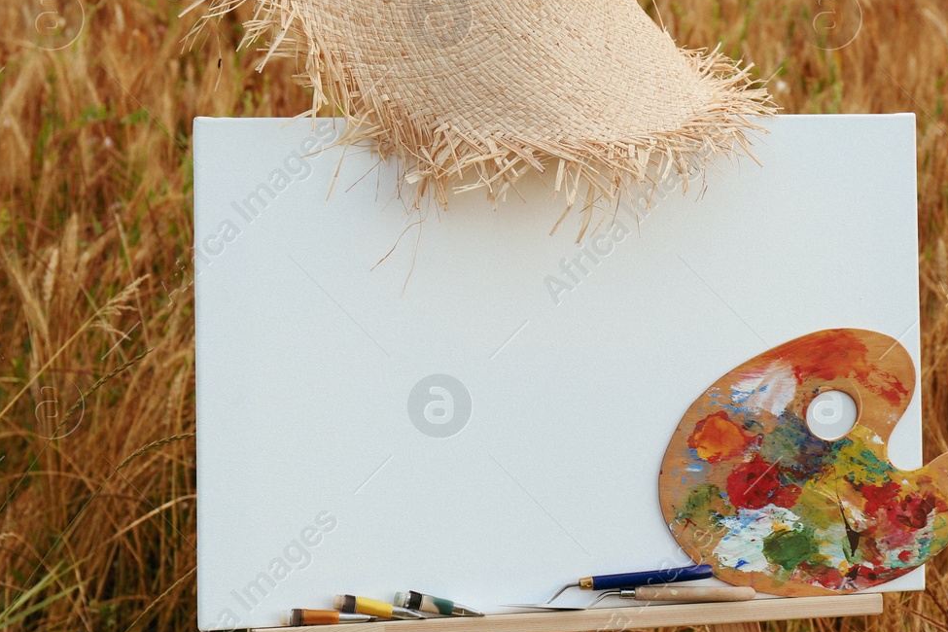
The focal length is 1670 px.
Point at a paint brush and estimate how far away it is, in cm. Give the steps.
Location: (662, 598)
Edge pixels: (509, 607), (752, 591)
Size in pixels = √((752 - 509)² + (607 - 591)²) = 244 px
Physical size ≈ 23.5 cm
Distance from the camera = focal length · physical size / size in pixels = 1670 · 23.5 / 244 = 160.8 cm
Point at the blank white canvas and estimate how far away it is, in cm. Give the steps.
Location: (510, 344)
Edge pixels: (199, 443), (915, 238)
Size in pixels = √((915 - 199)² + (443 - 238)²) = 745 px
Physical size ≈ 71.7 cm
Distance from the camera = focal length · physical size / size in pixels = 1670 · 71.7 / 745 = 160.7 cm
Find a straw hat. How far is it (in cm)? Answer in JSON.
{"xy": [472, 0], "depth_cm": 154.8}
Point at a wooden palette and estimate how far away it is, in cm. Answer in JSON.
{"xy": [811, 478], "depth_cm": 167.2}
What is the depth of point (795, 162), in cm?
167.0
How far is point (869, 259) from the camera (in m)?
1.692
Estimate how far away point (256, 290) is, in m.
1.564
